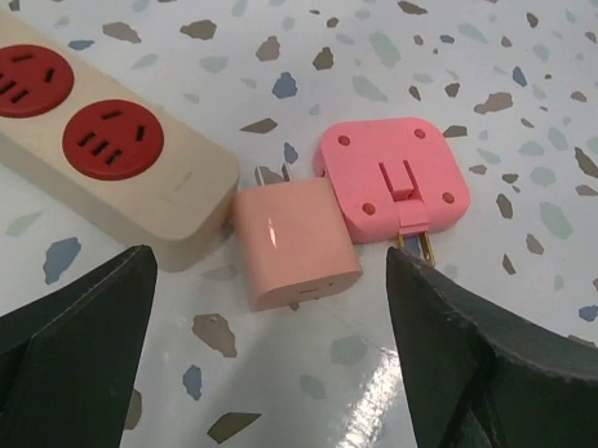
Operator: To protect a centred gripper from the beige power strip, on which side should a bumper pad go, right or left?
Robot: Left
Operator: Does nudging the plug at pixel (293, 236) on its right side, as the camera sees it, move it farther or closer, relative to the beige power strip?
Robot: Closer
